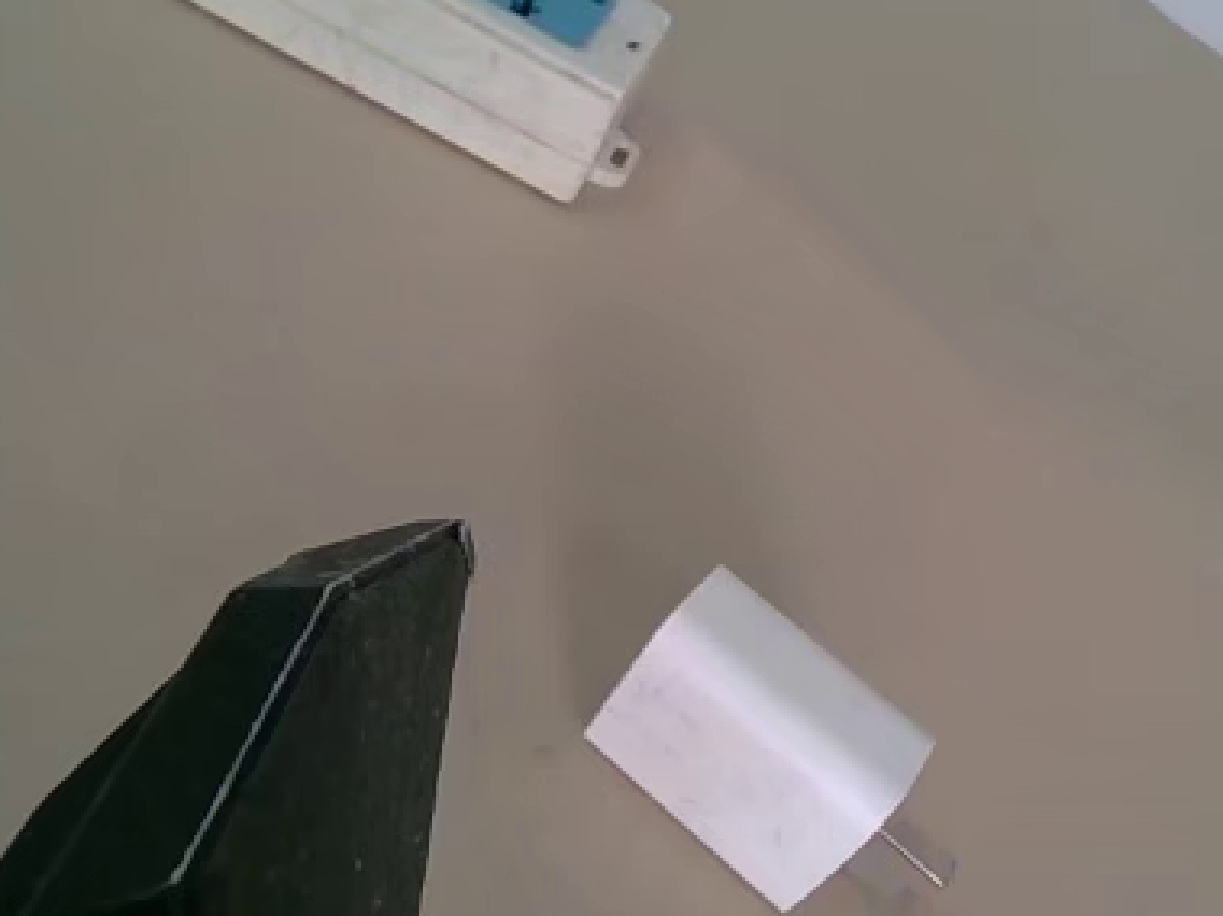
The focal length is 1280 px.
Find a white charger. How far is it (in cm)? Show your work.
Position in the image: (759, 740)
Edges: (717, 854), (864, 682)
Size in the image = √((864 - 717)² + (854 - 682)²) = 226 px
True size ≈ 4.1 cm
Distance from the camera = focal length · true size / size in the image = 1280 · 4.1 / 226 = 23.2 cm
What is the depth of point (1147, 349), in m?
0.423
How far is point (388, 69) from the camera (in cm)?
30.5
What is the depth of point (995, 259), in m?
0.413
